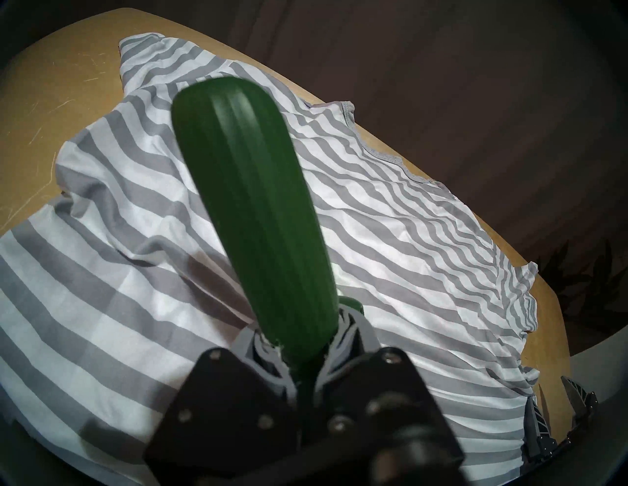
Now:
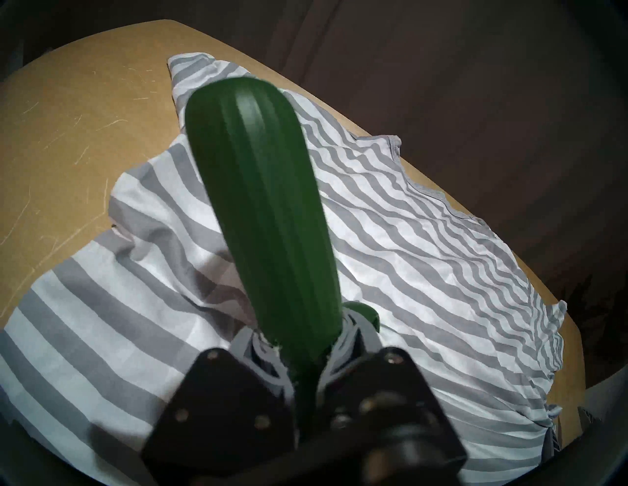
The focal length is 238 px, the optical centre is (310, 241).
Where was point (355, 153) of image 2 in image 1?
[307, 119]
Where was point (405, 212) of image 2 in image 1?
[358, 174]
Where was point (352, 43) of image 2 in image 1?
[314, 20]
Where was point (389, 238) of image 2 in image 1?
[339, 198]
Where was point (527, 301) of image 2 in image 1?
[492, 261]
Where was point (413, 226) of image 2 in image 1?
[365, 187]
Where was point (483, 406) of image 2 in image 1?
[444, 360]
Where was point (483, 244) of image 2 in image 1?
[442, 206]
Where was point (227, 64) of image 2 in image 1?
[176, 40]
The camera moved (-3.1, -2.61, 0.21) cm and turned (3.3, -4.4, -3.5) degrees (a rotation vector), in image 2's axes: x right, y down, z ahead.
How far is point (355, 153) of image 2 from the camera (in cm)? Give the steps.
Match in image 1: (307, 119)
Lens distortion: small
Corrected for the turn = (307, 119) rotated by (-3.3, 4.4, 3.5) degrees = (332, 136)
Disparity in x = 332 − 355 = -23 px
Pixels from centre = 332 − 310 = 22 px
Depth = (focal length × move right − pixels from centre × move ahead) ÷ disparity = (238 × (-3.1) − 22 × 0.21) ÷ (-23) = (-737.8 − 4.62) ÷ (-23) = -742.42 ÷ (-23) = 32.3 cm
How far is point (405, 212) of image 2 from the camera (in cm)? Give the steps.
Match in image 1: (358, 174)
Lens distortion: small
Corrected for the turn = (358, 174) rotated by (-3.3, 4.4, 3.5) degrees = (380, 191)
Disparity in x = 380 − 405 = -25 px
Pixels from centre = 380 − 310 = 70 px
Depth = (focal length × move right − pixels from centre × move ahead) ÷ disparity = (238 × (-3.1) − 70 × 0.21) ÷ (-25) = (-737.8 − 14.7) ÷ (-25) = -752.5 ÷ (-25) = 30.1 cm
